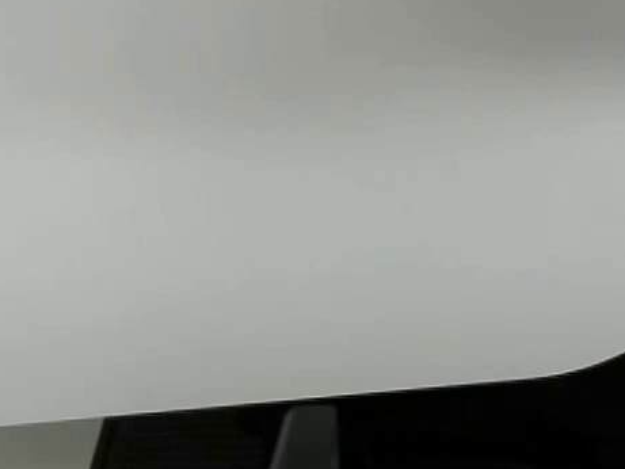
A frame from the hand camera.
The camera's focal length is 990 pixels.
When point (547, 251) and point (61, 6) are compared by camera distance, the farther is point (547, 251).
The estimated depth of point (621, 157) from the camera is 34.1 cm.
The range from the camera to point (56, 199) is 40.2 cm.
Point (431, 8) is at a depth of 30.4 cm.
The estimated distance from point (431, 8) to point (621, 157) is 9.0 cm.
In the real scene, point (56, 199) and point (547, 251) are separated by 19.2 cm, point to point.
Point (38, 69) appears at a camera distance of 34.9 cm.
